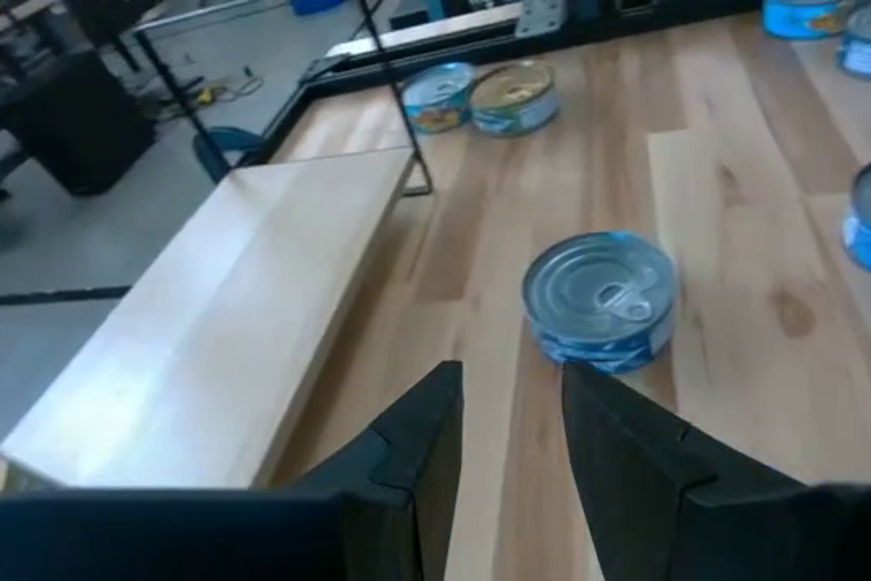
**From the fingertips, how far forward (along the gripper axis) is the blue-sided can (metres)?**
Around 0.173 meters to go.

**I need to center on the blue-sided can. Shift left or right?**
Right, I think.

